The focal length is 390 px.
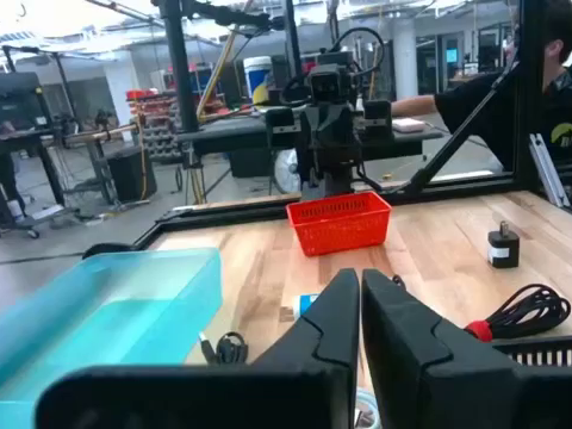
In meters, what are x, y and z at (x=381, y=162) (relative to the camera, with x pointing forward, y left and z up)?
(1.105, -0.281, 0.151)

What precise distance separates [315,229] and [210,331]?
0.206 metres

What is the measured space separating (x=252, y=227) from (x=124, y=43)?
4078 millimetres

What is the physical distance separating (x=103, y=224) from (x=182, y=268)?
316.4 centimetres

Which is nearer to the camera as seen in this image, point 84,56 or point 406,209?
point 406,209

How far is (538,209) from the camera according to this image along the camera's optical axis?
605 mm

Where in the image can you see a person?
(561, 26)

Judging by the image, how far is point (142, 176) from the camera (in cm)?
362.3

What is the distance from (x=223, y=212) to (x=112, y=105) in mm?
3965

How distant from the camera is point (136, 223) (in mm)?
3253

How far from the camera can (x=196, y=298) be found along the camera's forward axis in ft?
1.418

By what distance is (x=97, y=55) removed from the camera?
13.415 feet

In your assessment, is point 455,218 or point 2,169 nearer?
point 455,218

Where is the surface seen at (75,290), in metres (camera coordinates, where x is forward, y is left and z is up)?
(0.521, 0.268, -0.098)

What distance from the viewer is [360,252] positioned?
1.858 feet

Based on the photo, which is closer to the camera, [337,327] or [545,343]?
[337,327]

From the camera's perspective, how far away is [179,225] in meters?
0.792

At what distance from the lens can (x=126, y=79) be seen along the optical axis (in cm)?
417.9
